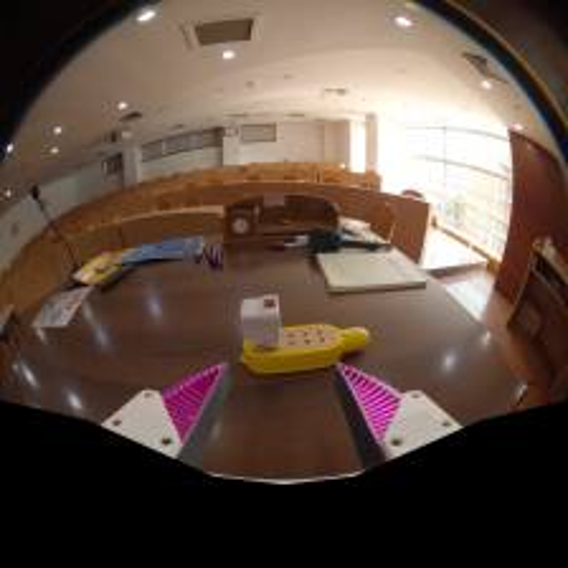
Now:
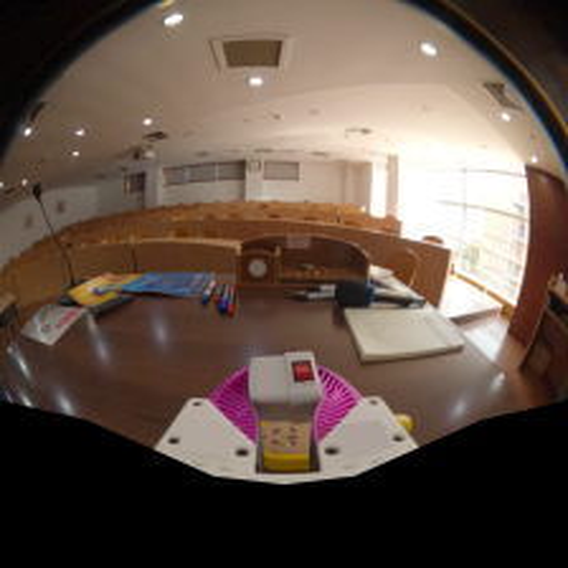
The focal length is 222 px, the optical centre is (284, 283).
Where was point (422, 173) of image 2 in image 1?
[401, 131]
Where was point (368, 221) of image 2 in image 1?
[348, 177]
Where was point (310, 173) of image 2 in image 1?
[288, 134]
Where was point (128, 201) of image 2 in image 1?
[107, 184]
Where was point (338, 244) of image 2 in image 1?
[311, 200]
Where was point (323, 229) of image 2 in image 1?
[302, 187]
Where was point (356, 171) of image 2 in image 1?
[334, 129]
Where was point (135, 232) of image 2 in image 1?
[119, 212]
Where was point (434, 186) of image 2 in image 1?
[415, 143]
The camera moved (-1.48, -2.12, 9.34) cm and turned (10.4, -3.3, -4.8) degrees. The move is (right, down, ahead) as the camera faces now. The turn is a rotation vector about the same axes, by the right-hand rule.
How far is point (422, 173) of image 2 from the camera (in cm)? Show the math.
Same point in image 1: (401, 131)
Lens distortion: too large to triangulate
Depth by eye ≈ 439.2 cm
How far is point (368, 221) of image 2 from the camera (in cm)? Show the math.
Same point in image 1: (348, 177)
Lens distortion: too large to triangulate
Depth by eye ≈ 361.4 cm
